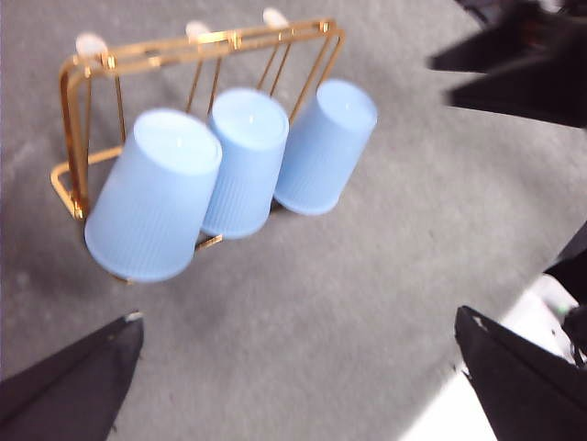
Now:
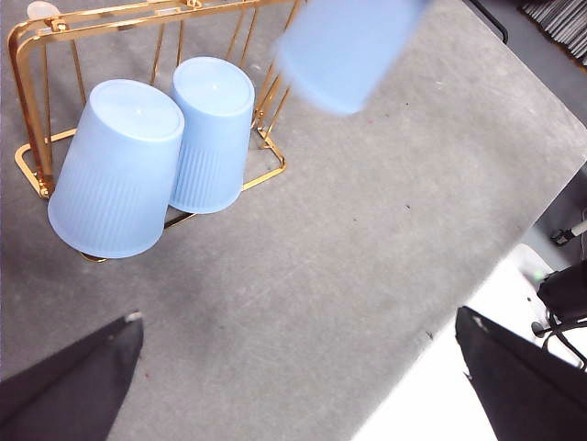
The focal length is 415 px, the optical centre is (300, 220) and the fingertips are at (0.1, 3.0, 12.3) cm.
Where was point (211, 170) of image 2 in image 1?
[241, 197]
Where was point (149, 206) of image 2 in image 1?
[181, 231]
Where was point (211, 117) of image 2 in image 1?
[247, 147]
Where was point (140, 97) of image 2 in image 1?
[181, 128]
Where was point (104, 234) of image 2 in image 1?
[138, 257]
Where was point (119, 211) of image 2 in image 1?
[154, 235]
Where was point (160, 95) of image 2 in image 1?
[198, 125]
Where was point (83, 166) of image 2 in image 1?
[121, 192]
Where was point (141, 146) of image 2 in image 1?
[180, 176]
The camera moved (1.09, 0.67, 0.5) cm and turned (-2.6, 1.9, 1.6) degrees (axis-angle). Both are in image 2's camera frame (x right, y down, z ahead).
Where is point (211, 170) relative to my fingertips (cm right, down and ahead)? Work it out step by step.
In image 1: (241, 197)
Lens distortion: small
Without the rotation = (241, 197) rotated by (2.6, -1.9, -1.6) degrees = (226, 180)
Disparity in x = 226 - 211 = 15 px
Pixels from centre = 226 - 300 = -74 px
Depth = (focal length * move right - pixels from centre * move ahead) / disparity = (415 * 1.09 - (-74) * 0.5) / 15 = (452.35 - (-37)) / 15 = 489.35 / 15 = 32.6 cm
Right of the camera = (x - centre x) * depth / focal length = (211 - 300) * 32.6 / 415 = -7.0 cm
Down from the camera = (y - centre y) * depth / focal length = (170 - 220) * 32.6 / 415 = -3.9 cm
Offset = (right, down, depth) - fingertips = (-7.0, -3.9, 32.6) - (0.1, 3.0, 12.3) = (-7.1, -6.9, 20.3) cm
Between the fingers? no
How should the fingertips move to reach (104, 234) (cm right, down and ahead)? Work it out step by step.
In image 1: (138, 257)
Lens distortion: small
Without the rotation = (138, 257) rotated by (2.6, -1.9, -1.6) degrees = (123, 243)
Disparity in x = 123 - 104 = 19 px
Pixels from centre = 123 - 300 = -177 px
Depth = (focal length * move right - pixels from centre * move ahead) / disparity = (415 * 1.09 - (-177) * 0.5) / 19 = (452.35 - (-88.5)) / 19 = 540.85 / 19 = 28.5 cm
Right of the camera = (x - centre x) * depth / focal length = (104 - 300) * 28.5 / 415 = -13.5 cm
Down from the camera = (y - centre y) * depth / focal length = (234 - 220) * 28.5 / 415 = 1.0 cm
Offset = (right, down, depth) - fingertips = (-13.5, 1.0, 28.5) - (0.1, 3.0, 12.3) = (-13.6, -2.0, 16.2) cm
Between the fingers? no
